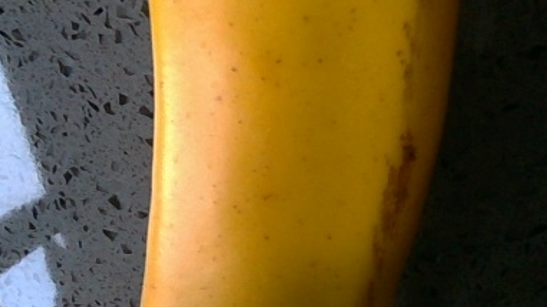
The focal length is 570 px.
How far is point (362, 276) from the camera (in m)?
0.074
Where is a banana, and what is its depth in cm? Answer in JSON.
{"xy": [303, 6], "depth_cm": 6.1}
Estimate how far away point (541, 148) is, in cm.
9.1
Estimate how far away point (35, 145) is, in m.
0.117
